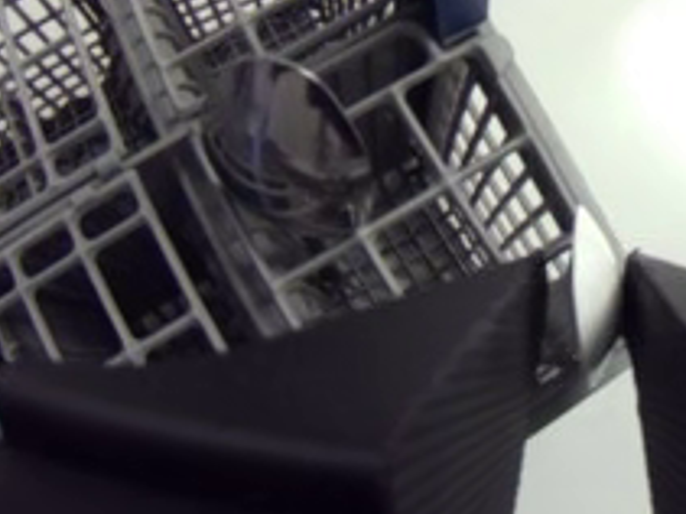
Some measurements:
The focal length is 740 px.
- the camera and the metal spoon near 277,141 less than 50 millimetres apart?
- no
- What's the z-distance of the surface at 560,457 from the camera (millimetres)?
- It's roughly 230 millimetres from the lens.
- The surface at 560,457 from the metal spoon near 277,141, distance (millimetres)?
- ~162 millimetres
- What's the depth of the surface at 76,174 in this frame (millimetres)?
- Around 130 millimetres.
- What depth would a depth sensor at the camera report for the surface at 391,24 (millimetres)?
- 123 millimetres.
